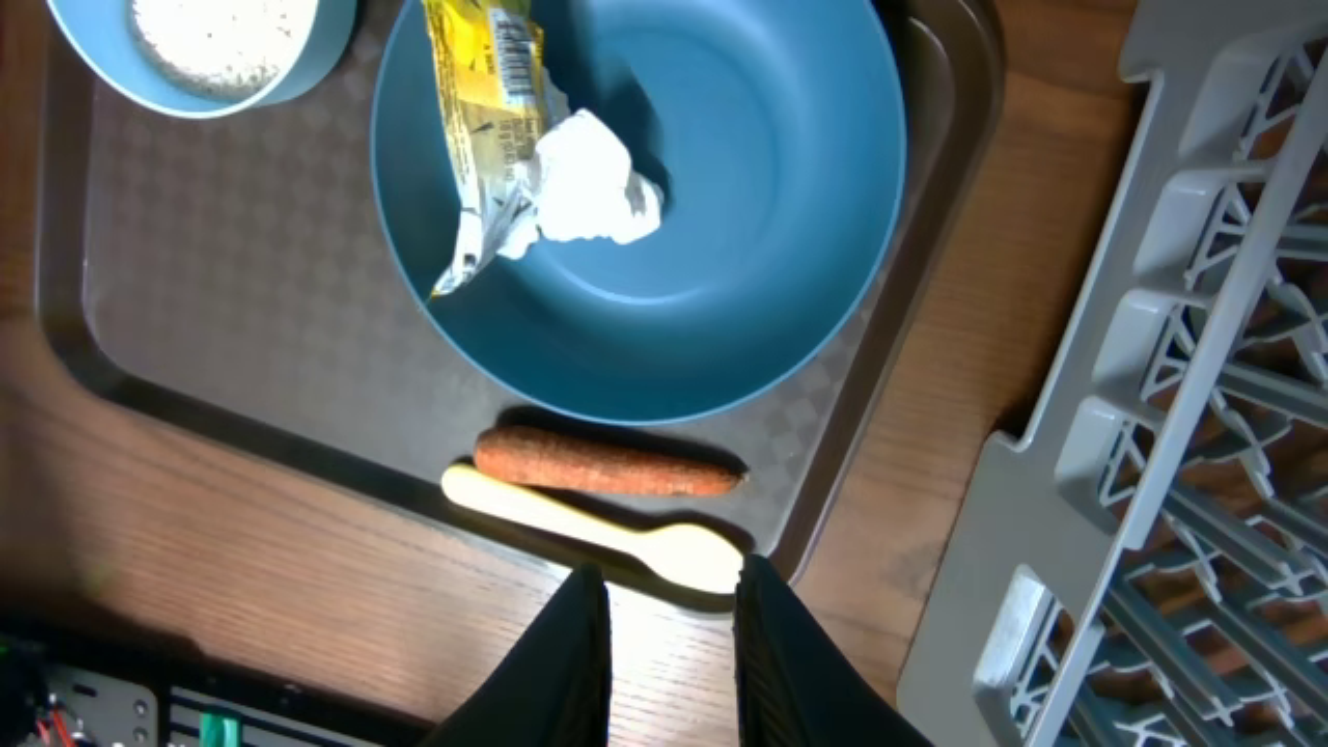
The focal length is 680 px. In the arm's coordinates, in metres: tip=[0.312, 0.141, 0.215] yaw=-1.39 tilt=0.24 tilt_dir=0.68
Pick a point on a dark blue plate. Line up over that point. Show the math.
Dark blue plate: at (644, 333)
Going straight down, the gripper lands at: (714, 350)
Offset right in the picture ≈ -0.033 m
Offset up in the picture ≈ 0.004 m
Picture right, in the arm's axes = (cos(yaw), sin(yaw)) = (cos(-1.39), sin(-1.39)) = (0.180, -0.984)
Picture up, in the arm's axes = (-sin(yaw), cos(yaw)) = (0.984, 0.180)
Move = offset right · picture right + offset up · picture up = -0.033 · (0.180, -0.984) + 0.004 · (0.984, 0.180) = (-0.002, 0.033) m
Goal = tip + move = (0.312, 0.141) + (-0.002, 0.033) = (0.310, 0.174) m
Distance to move = √((-0.002)² + 0.033²) = 0.033 m
Lined up already (within 0.02 m)? 0.033 ≥ 0.02, so no
